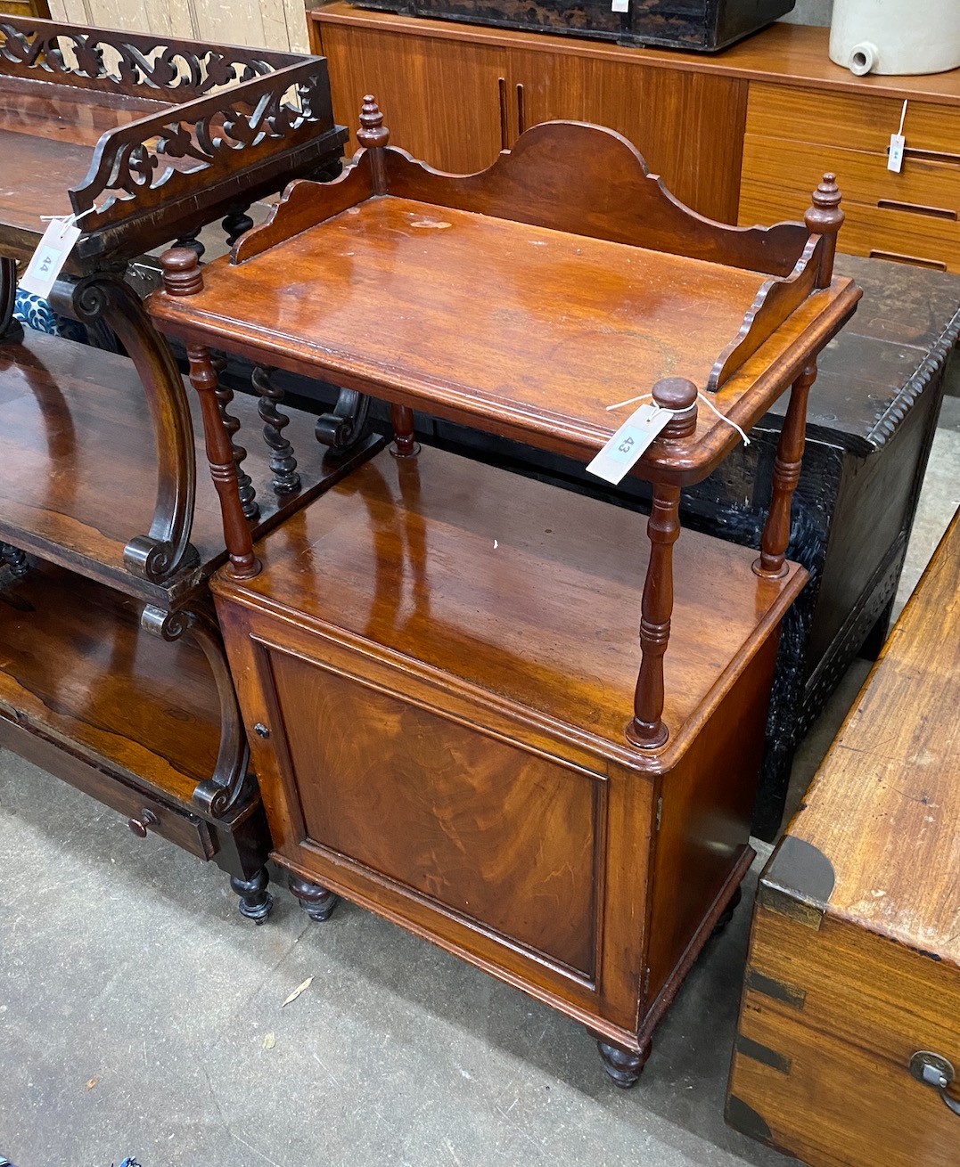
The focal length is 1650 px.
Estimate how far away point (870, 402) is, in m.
1.992
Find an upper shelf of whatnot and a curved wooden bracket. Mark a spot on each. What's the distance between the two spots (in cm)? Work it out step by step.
Upper shelf of whatnot: pixel (523, 294), depth ≈ 169.2 cm
Curved wooden bracket: pixel (164, 418), depth ≈ 181.7 cm
Difference across the image ≈ 40.9 cm
Depth difference = 181.7 - 169.2 = 12.5 cm
Distance = sqrt(difference across the image^2 + depth difference^2) = sqrt(40.9^2 + 12.5^2) = 42.8 cm
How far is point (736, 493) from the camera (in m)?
2.032
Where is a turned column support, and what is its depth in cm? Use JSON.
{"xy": [214, 425], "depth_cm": 173.8}
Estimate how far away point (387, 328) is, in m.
1.646
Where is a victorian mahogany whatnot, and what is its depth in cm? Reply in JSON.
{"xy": [507, 582], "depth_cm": 185.7}
